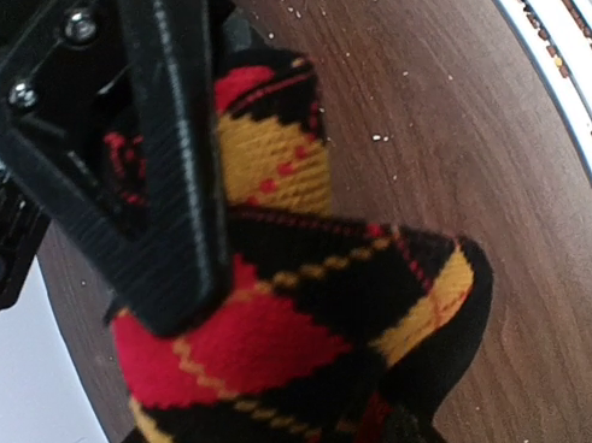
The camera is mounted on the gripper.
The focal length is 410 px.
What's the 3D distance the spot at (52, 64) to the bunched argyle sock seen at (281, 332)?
Around 7.2 cm
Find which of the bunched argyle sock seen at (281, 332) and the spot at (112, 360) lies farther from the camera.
The spot at (112, 360)
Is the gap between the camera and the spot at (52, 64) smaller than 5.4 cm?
No
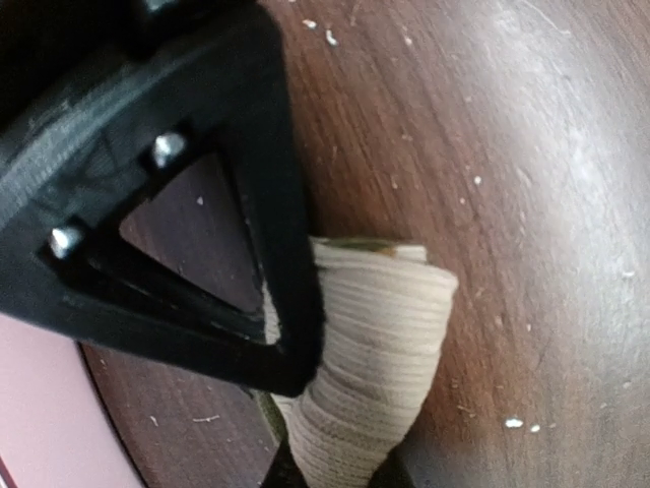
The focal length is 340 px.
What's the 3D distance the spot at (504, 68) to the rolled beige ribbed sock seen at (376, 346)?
Around 7.4 cm
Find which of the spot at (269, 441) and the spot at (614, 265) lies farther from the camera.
The spot at (269, 441)
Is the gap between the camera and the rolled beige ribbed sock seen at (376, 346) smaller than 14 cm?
Yes
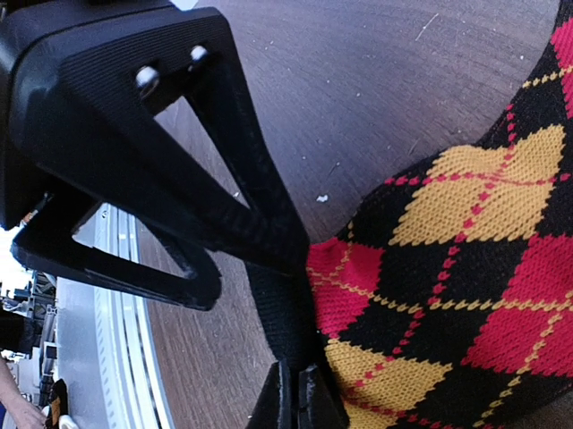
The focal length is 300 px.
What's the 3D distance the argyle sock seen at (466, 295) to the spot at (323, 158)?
Around 7.9 cm
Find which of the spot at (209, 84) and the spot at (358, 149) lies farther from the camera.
The spot at (358, 149)
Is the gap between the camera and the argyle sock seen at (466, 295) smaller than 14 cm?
Yes
